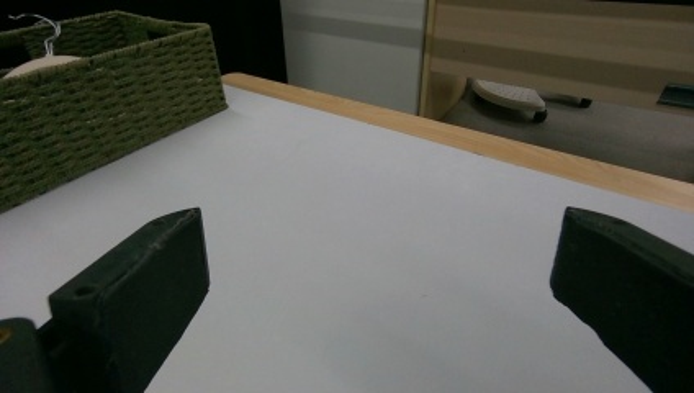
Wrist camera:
Seen from the camera, the point at (x=467, y=102) lies at a depth of 77 inches.
The 3D distance between the point at (x=452, y=289) and the point at (x=56, y=169) comes to 17 inches.
Measured from the camera, the point at (x=56, y=169) is 16 inches away.
The point at (x=174, y=187) is at a depth of 16 inches.
Taking the point at (x=452, y=289) as the reference, the point at (x=467, y=49) is farther away by 44 inches.
Measured from the camera, the point at (x=540, y=357) is 9 inches away.
The estimated distance from the point at (x=174, y=187) to the point at (x=467, y=102) is 73 inches.
